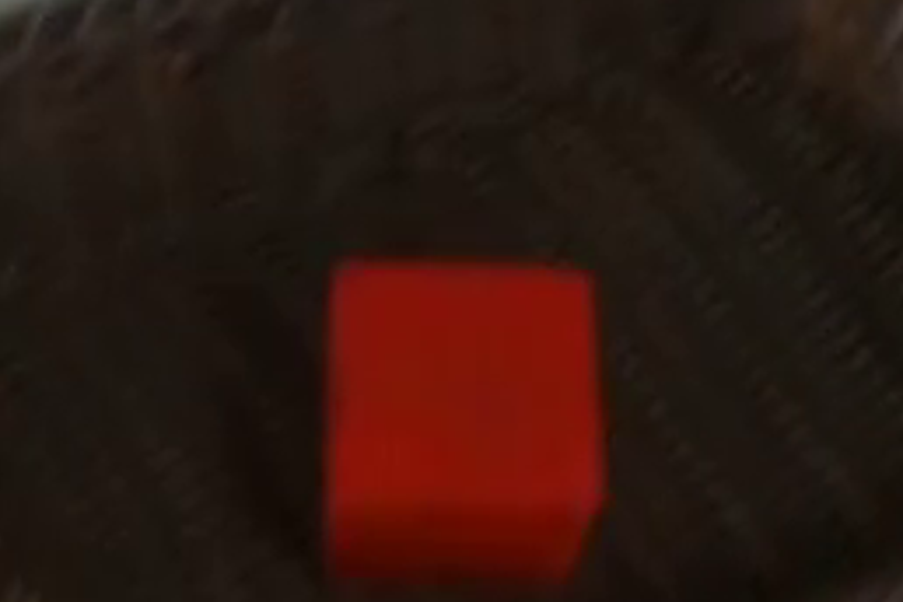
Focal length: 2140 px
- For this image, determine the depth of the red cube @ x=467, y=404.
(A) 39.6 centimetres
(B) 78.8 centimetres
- A
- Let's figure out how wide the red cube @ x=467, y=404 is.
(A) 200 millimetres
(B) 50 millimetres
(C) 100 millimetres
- B
